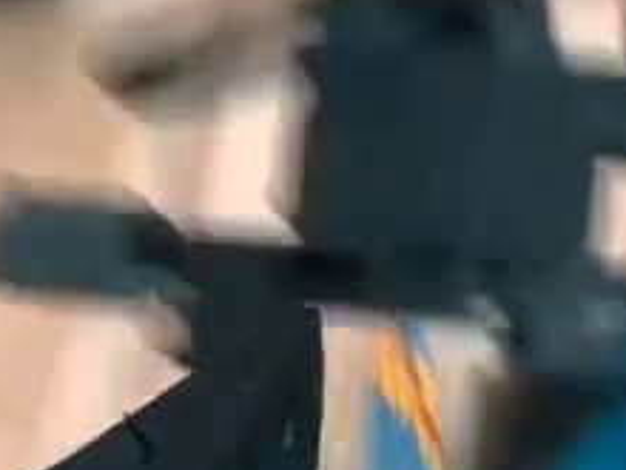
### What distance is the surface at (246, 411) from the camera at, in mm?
77 millimeters.

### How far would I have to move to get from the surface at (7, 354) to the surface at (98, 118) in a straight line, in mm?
141 millimeters.

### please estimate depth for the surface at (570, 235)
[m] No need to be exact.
0.18 meters.

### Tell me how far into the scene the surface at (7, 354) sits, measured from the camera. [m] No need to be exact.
0.40 meters.

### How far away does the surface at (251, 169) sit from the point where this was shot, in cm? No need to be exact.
47 centimeters.

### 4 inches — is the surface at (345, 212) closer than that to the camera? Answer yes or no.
No.

